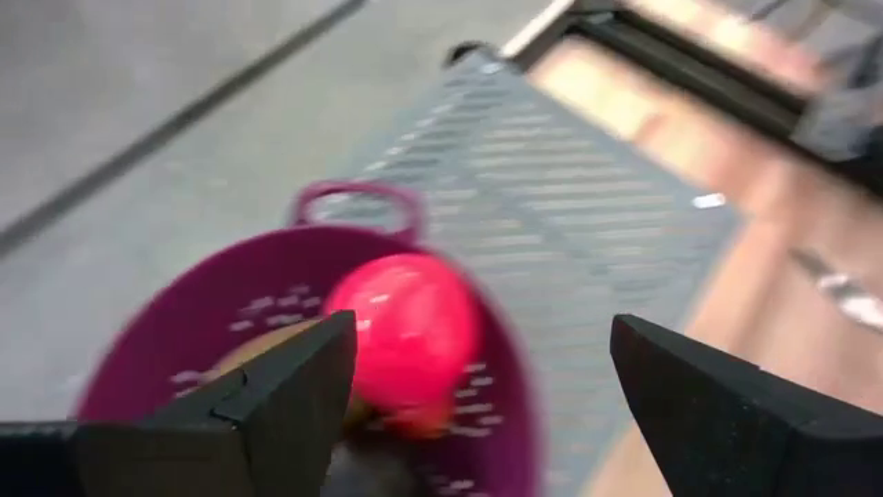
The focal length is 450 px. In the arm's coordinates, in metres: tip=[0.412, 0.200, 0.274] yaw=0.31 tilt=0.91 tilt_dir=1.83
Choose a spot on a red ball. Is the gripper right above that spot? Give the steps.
Red ball: pixel (402, 332)
Spot straight below the gripper: (460, 402)
Offset right in the image: about -0.022 m
Offset up in the image: about 0.013 m
Image right, in the arm's axes = (cos(yaw), sin(yaw)) = (cos(0.31), sin(0.31)) = (0.952, 0.305)
Image up, in the arm's axes = (-sin(yaw), cos(yaw)) = (-0.305, 0.952)
Move = offset right * image right + offset up * image up = -0.022 * (0.952, 0.305) + 0.013 * (-0.305, 0.952) = (-0.025, 0.006) m
Goal = tip + move = (0.412, 0.200) + (-0.025, 0.006) = (0.387, 0.206) m
Length of the move = sqrt((-0.025)^2 + 0.006^2) = 0.026 m
Lined up (within 0.02 m)? 0.026 >= 0.02, so no
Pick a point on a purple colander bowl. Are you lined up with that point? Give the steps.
Purple colander bowl: pixel (164, 344)
Spot straight below the gripper: (460, 402)
Offset right in the image: about -0.111 m
Offset up in the image: about 0.018 m
Image right, in the arm's axes = (cos(yaw), sin(yaw)) = (cos(0.31), sin(0.31)) = (0.952, 0.305)
Image up, in the arm's axes = (-sin(yaw), cos(yaw)) = (-0.305, 0.952)
Move = offset right * image right + offset up * image up = -0.111 * (0.952, 0.305) + 0.018 * (-0.305, 0.952) = (-0.111, -0.017) m
Goal = tip + move = (0.412, 0.200) + (-0.111, -0.017) = (0.301, 0.183) m
Length of the move = sqrt((-0.111)^2 + (-0.017)^2) = 0.112 m
Lined up (within 0.02 m)? 0.112 >= 0.02, so no
